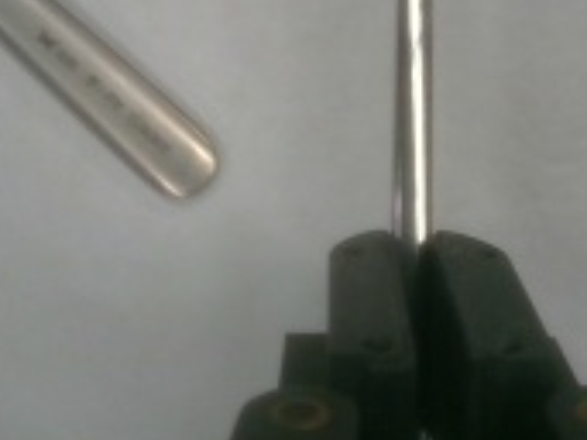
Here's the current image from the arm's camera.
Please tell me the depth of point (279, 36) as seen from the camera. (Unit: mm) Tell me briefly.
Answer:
Roughly 139 mm.
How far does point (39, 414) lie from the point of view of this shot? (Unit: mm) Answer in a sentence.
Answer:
It's about 139 mm away.
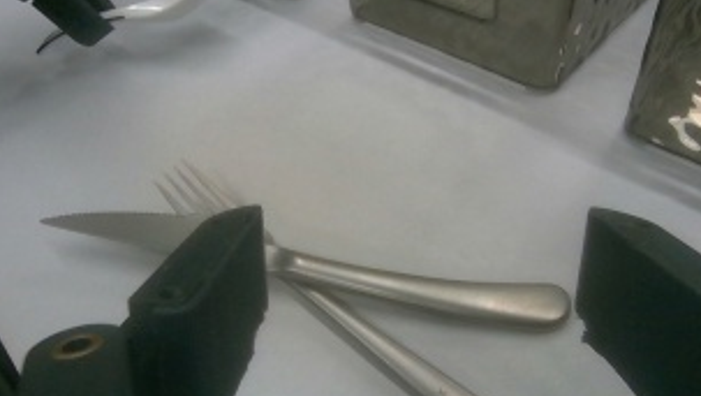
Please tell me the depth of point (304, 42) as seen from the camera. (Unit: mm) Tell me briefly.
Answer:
Roughly 327 mm.
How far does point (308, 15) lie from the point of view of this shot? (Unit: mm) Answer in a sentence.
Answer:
It's about 348 mm away.
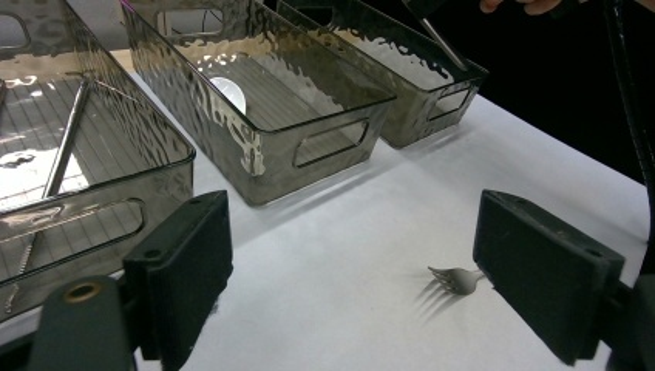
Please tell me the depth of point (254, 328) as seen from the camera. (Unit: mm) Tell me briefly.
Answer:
Roughly 205 mm.
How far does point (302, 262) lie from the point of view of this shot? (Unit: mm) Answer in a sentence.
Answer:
It's about 248 mm away.
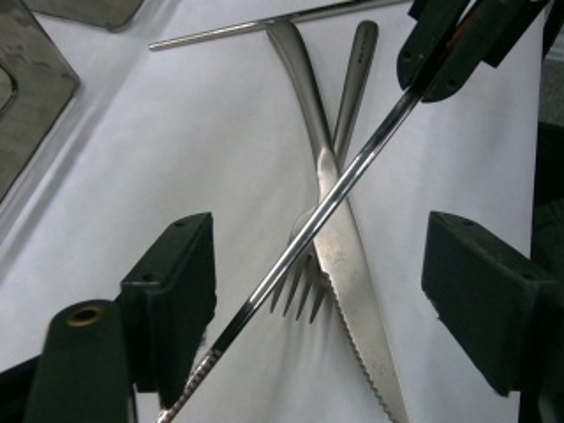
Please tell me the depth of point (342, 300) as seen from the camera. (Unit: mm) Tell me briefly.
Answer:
Roughly 158 mm.
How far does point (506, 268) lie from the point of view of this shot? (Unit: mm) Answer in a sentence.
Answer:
It's about 73 mm away.
